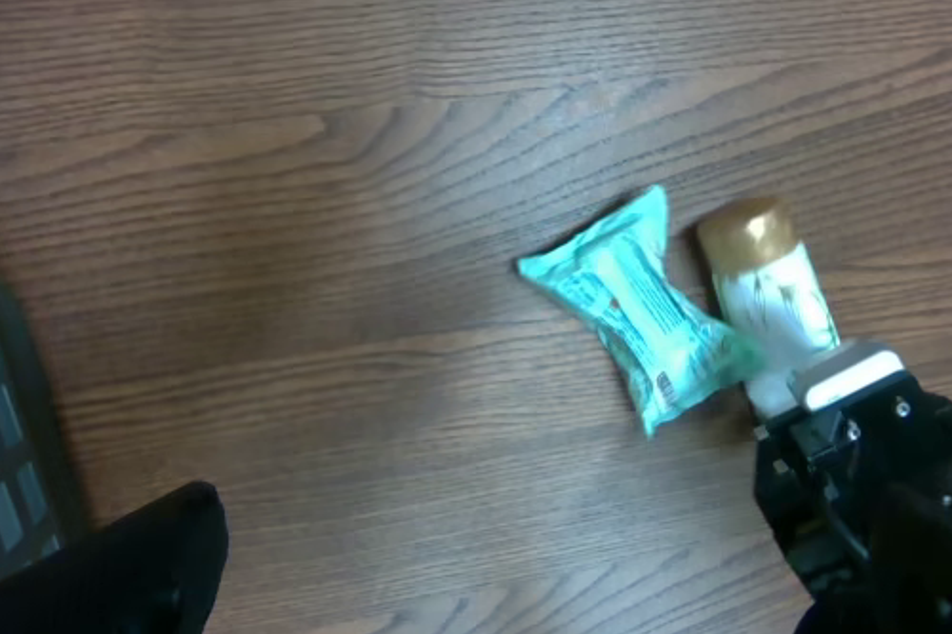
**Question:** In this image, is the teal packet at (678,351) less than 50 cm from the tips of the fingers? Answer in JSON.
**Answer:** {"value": true}

